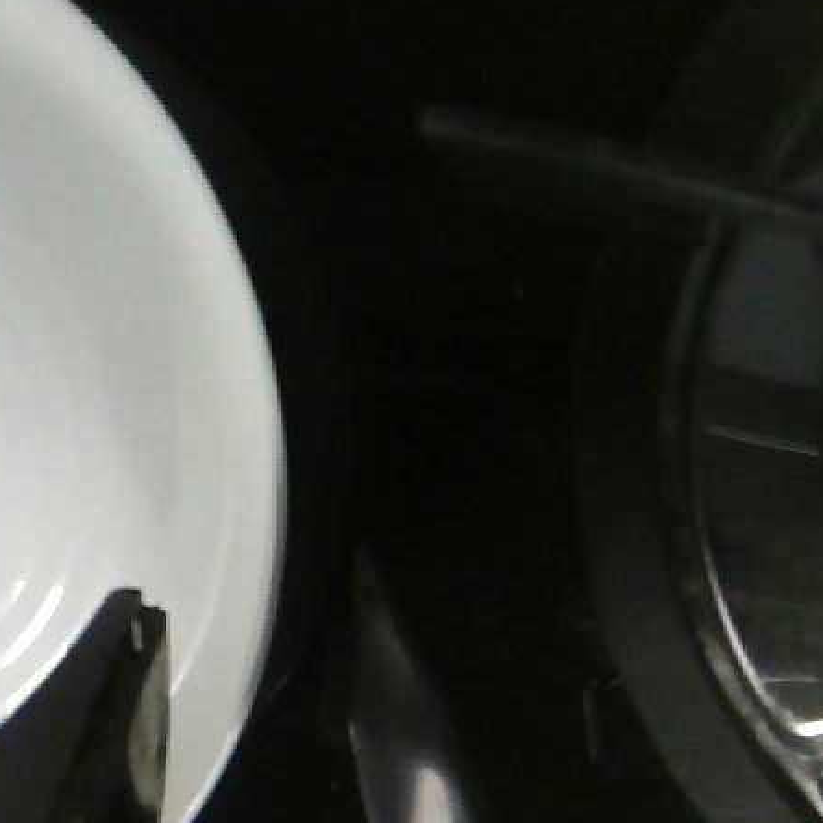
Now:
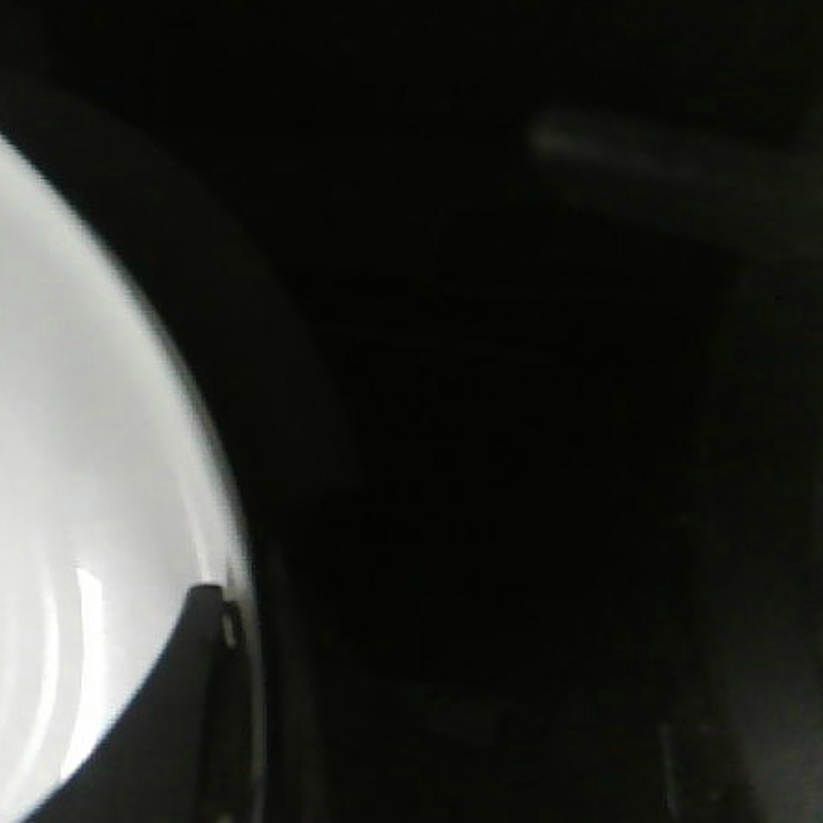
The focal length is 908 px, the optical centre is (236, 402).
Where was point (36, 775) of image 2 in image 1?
[12, 695]
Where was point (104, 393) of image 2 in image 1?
[79, 351]
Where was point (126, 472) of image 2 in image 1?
[98, 421]
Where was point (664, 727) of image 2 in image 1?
[557, 632]
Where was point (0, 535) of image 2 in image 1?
out of view
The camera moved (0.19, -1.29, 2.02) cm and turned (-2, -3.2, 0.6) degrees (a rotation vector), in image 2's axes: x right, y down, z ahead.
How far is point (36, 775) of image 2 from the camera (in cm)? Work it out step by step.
In image 1: (12, 695)
Lens distortion: small
With the camera's turn undone = (12, 695) rotated by (2, 3.2, -0.6) degrees = (70, 659)
Disparity in y = 659 − 775 = -116 px
Pixels from centre = 659 − 402 = 257 px
Depth = (focal length × move down − pixels from centre × move ahead) ÷ disparity = (908 × (-1.29) − 257 × 2.02) ÷ (-116) = (-1171.32 − 519.14) ÷ (-116) = -1690.46 ÷ (-116) = 14.6 cm
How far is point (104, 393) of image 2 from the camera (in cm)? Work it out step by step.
In image 1: (79, 351)
Lens distortion: small
With the camera's turn undone = (79, 351) rotated by (2, 3.2, -0.6) degrees = (130, 321)
Disparity in y = 321 − 393 = -72 px
Pixels from centre = 321 − 402 = -81 px
Depth = (focal length × move down − pixels from centre × move ahead) ÷ disparity = (908 × (-1.29) − (-81) × 2.02) ÷ (-72) = (-1171.32 − (-163.62)) ÷ (-72) = -1007.7 ÷ (-72) = 14.0 cm
